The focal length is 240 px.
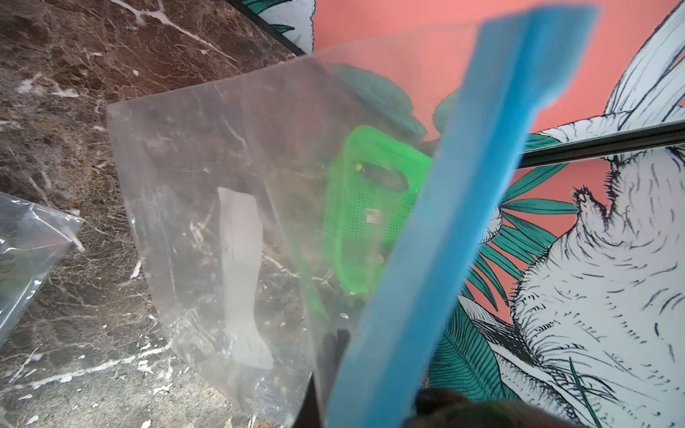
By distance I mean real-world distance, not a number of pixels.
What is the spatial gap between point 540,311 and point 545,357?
9.2 cm

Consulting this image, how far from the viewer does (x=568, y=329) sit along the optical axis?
0.53 m

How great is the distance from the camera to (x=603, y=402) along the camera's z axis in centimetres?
46.3

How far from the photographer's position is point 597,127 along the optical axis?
1.773 ft

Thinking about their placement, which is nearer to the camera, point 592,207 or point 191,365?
point 191,365

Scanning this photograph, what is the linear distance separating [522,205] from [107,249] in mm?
880

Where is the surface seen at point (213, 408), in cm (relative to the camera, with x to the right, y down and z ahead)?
(-17.1, 26.4, 33.5)

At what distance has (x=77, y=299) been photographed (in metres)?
0.26

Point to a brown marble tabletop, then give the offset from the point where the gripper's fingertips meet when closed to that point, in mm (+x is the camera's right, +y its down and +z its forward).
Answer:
(74, 81), offset (-298, -185, 177)

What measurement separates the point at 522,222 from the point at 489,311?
246 millimetres

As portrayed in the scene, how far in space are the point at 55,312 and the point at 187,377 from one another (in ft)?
0.53

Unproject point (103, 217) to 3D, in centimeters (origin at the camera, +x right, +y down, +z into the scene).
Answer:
(-27.2, 1.1, 28.0)

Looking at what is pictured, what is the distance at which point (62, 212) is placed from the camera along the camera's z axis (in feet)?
0.85

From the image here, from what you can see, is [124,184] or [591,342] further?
[591,342]

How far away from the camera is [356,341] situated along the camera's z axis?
0.09 meters

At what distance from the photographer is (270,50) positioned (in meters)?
0.42

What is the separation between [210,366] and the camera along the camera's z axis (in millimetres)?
338

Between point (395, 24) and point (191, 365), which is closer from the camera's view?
point (191, 365)
